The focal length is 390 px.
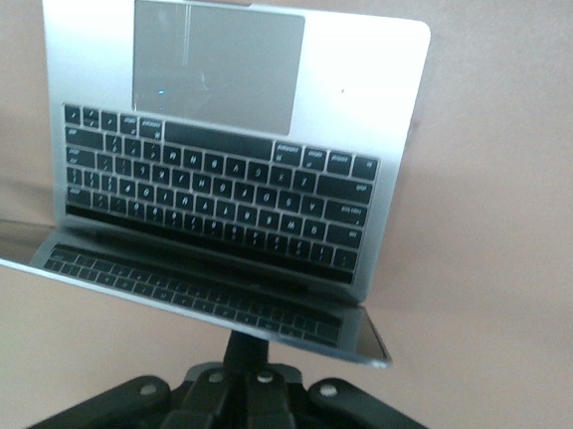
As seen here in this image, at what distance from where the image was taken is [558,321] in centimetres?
29.2

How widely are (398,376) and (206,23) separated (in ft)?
1.073

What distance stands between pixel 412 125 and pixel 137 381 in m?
0.241

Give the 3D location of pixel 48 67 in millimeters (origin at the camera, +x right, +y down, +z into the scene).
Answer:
(-204, -127, 321)

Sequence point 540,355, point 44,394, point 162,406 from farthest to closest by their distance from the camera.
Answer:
1. point 44,394
2. point 540,355
3. point 162,406

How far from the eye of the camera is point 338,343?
198 mm

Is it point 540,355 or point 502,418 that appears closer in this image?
point 540,355

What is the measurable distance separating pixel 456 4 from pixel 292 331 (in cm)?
23.2

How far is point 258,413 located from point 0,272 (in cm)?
43.5

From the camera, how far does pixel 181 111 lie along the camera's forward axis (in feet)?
0.991

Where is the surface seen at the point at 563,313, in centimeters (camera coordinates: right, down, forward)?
(20.6, 7.4, 28.9)

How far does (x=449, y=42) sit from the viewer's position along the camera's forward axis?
0.846 ft

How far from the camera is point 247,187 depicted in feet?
1.010

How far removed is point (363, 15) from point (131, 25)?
177 millimetres

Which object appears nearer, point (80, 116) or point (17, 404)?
point (80, 116)

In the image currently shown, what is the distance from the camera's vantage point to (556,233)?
0.275 meters

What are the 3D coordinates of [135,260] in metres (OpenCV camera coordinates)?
(-0.122, 0.037, 0.307)

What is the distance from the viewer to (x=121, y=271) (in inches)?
10.50

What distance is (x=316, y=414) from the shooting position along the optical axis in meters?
0.106

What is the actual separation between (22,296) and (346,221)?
363 millimetres

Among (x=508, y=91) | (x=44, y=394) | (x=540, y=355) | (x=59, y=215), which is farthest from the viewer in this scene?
(x=44, y=394)

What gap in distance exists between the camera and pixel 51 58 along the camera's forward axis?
1.045ft

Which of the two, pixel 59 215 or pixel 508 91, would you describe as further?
pixel 59 215
